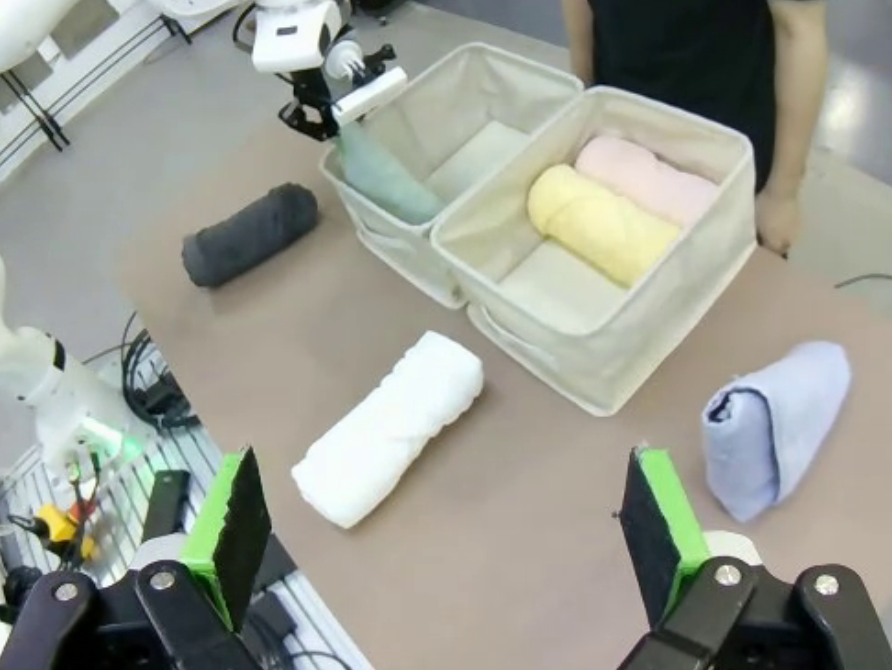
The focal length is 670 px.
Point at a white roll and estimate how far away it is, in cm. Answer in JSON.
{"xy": [353, 467], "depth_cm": 61.7}
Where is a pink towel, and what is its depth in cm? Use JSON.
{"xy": [619, 164], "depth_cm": 71.9}
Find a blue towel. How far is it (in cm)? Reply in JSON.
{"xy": [769, 421], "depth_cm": 43.5}
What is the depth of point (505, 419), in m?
0.68
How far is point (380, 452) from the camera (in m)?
0.62
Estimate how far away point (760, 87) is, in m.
0.74
